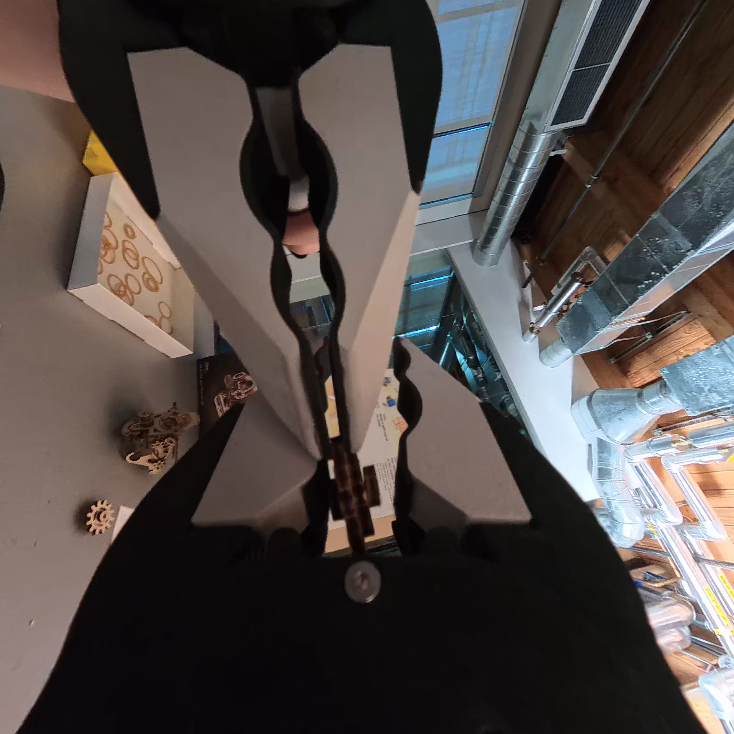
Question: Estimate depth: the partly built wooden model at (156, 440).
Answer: approximately 0.34 m

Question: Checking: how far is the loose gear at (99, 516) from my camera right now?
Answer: approximately 0.29 m

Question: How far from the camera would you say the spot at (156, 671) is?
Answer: approximately 0.04 m

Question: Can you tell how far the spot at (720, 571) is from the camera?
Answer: approximately 2.13 m

